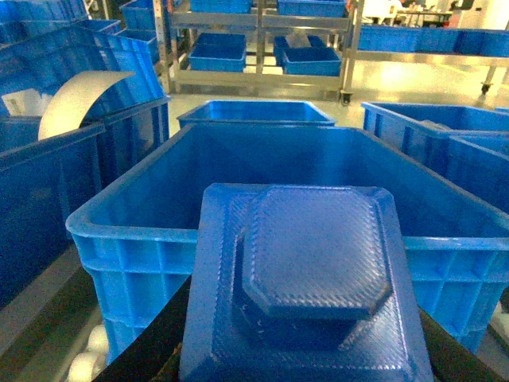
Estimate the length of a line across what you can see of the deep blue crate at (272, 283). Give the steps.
Actual size ≈ 4.5 cm
Edges: (192, 283), (410, 283)
Size in the image = 410 − 192 = 218 px
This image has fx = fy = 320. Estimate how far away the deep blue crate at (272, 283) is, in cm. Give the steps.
Depth = focal length × actual size / size in the image = 320 × 4.5 / 218 = 6.6 cm
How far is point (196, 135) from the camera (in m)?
0.577
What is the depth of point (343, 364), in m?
0.058
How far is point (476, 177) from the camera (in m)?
0.487
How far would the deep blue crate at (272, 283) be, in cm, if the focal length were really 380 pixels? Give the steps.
Depth = focal length × actual size / size in the image = 380 × 4.5 / 218 = 7.8 cm
